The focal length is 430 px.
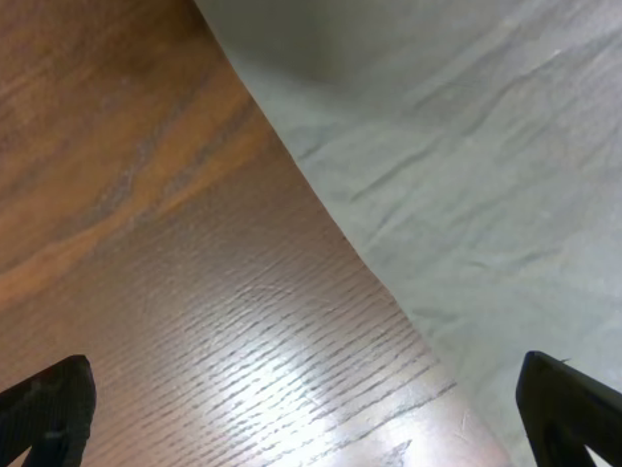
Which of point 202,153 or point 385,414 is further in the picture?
point 385,414

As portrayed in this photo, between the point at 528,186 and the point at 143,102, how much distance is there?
0.183 metres

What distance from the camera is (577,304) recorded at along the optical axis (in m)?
0.216

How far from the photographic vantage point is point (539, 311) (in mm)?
217

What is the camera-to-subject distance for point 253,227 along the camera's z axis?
0.211 meters

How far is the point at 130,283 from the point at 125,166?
0.058 metres

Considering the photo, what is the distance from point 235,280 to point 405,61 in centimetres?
13.0

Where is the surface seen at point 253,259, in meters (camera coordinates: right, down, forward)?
(-0.028, 0.013, 0.214)

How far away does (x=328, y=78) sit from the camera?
0.194m

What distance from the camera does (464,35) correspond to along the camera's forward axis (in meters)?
0.183

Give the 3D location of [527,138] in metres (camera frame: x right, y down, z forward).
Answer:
(0.097, -0.043, 0.194)

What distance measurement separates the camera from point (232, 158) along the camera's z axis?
0.205m

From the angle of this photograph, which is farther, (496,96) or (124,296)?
(124,296)

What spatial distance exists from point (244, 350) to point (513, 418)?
5.81 inches

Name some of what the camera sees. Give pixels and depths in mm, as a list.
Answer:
- beige shorts (545, 194): 202 mm

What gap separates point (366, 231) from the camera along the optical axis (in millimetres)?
210

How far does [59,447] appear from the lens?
8.5cm
